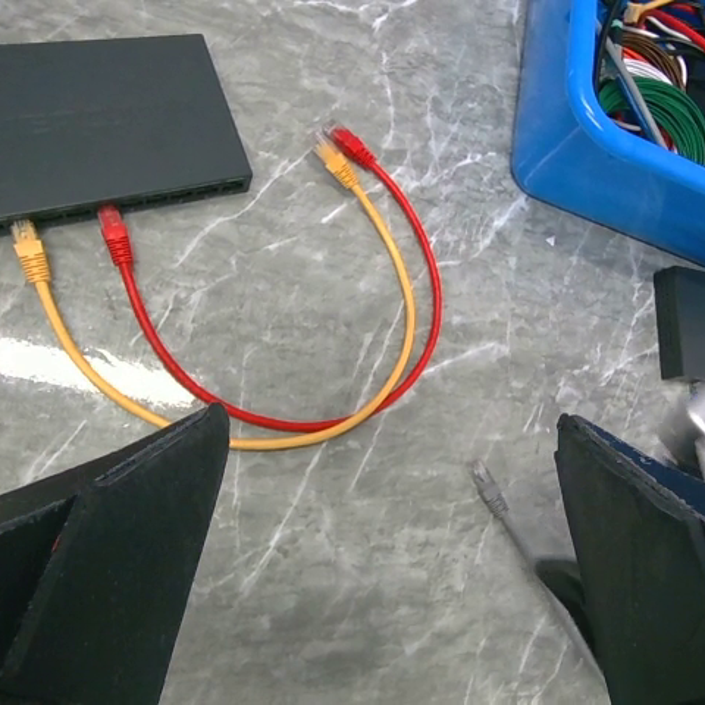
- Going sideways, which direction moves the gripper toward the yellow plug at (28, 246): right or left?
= left
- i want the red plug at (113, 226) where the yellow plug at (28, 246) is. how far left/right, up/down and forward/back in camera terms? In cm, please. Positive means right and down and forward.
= (-3.6, 1.5, -2.0)
